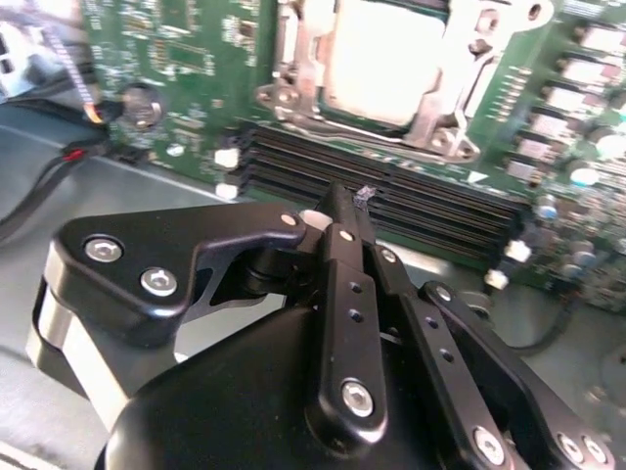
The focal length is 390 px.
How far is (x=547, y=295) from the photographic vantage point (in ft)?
0.665

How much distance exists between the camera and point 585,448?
0.260 ft

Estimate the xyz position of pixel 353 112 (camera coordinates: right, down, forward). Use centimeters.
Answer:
(1.8, -5.1, 16.4)

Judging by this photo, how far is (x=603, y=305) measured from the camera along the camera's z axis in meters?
0.198

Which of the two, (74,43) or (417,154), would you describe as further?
(74,43)

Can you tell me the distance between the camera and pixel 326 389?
0.062m

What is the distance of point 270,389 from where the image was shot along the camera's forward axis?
66 millimetres

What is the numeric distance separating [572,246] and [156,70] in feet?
0.714

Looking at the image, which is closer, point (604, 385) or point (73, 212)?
point (604, 385)

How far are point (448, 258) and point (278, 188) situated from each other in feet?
0.326

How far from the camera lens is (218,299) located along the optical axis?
103mm

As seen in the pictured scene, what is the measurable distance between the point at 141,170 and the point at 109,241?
0.563ft

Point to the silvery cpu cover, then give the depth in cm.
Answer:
(442, 117), 15.6 cm

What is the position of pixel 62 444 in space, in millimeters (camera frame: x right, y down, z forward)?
(-82, 69, 125)

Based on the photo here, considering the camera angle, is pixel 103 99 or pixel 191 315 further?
pixel 103 99

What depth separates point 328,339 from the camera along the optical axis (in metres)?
0.073

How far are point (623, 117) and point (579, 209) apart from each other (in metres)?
0.044

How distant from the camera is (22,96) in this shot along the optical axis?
0.236 meters
